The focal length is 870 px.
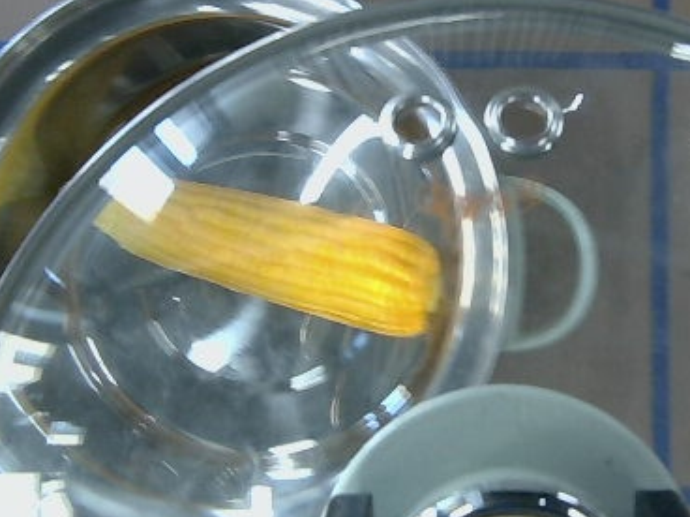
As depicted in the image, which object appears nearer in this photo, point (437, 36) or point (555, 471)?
point (555, 471)

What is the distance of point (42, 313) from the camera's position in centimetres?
21.2

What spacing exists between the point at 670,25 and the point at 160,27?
11.01 inches

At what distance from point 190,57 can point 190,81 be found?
239mm

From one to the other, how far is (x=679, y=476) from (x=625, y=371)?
0.237ft

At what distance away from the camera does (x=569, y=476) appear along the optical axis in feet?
0.488

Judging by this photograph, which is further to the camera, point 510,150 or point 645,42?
point 510,150

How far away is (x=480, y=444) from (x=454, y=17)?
0.340 ft

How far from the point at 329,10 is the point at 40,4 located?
0.218 m

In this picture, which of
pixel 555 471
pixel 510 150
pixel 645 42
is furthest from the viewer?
pixel 510 150

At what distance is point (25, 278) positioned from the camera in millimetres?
207

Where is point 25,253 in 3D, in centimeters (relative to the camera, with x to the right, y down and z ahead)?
(-7.2, -0.1, 20.6)

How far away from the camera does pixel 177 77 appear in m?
0.438

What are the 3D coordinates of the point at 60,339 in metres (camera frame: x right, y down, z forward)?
(-0.067, 0.019, 0.217)

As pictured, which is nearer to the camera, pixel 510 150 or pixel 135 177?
pixel 135 177

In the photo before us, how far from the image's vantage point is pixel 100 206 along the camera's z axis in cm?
20.9

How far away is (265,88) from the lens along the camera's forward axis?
21.0 cm

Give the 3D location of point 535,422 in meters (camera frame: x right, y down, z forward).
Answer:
(0.034, 0.030, 0.154)

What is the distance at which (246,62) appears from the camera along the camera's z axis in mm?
204

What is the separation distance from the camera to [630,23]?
0.197 metres

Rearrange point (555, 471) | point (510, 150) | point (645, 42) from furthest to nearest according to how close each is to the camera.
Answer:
point (510, 150), point (645, 42), point (555, 471)

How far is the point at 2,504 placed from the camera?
0.209m

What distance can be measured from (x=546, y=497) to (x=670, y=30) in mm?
118
